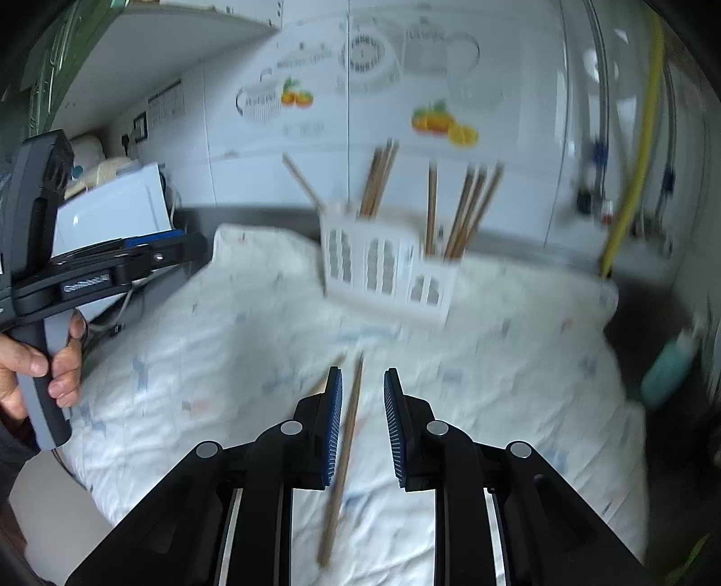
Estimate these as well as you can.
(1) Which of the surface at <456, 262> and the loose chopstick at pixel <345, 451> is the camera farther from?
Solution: It would be the surface at <456, 262>.
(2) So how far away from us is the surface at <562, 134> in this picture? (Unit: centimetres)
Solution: Around 25.6cm.
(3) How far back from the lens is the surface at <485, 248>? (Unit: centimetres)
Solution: It's 38.6cm away.
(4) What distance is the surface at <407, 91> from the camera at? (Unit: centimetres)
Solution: The depth is 30.6cm.
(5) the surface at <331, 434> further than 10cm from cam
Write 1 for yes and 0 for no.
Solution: 0
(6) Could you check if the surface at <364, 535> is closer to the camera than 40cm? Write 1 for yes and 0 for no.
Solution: 1
